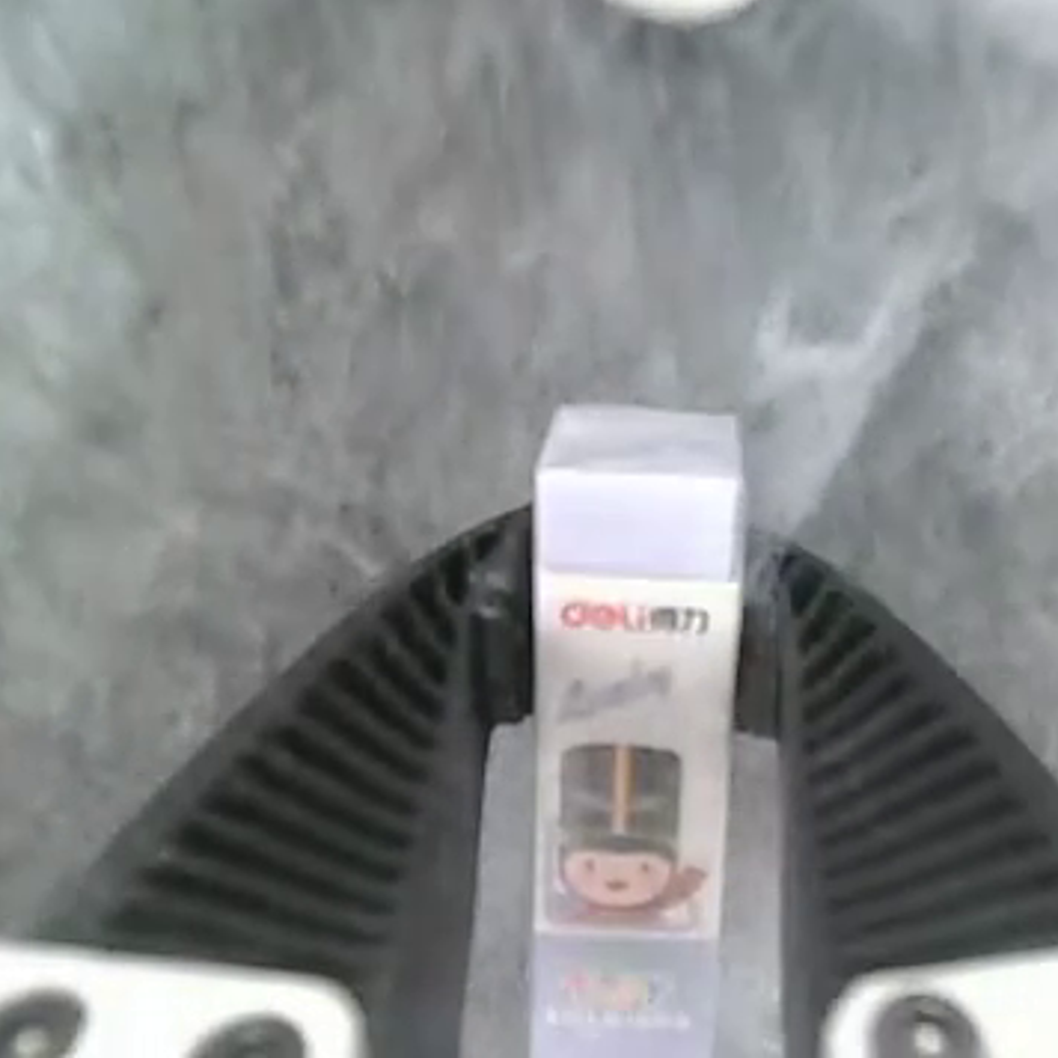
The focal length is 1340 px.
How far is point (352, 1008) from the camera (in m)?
0.075
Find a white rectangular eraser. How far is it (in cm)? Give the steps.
Pixel: (631, 714)
Endpoints: (537, 730), (734, 732)
Size in pixels = sqrt((734 - 537)^2 + (732 - 730)^2) = 197 px
Real size ≈ 1.8 cm
Distance = focal length * real size / size in pixels = 1340 * 1.8 / 197 = 12.2 cm
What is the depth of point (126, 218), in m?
0.172
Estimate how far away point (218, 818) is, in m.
0.086
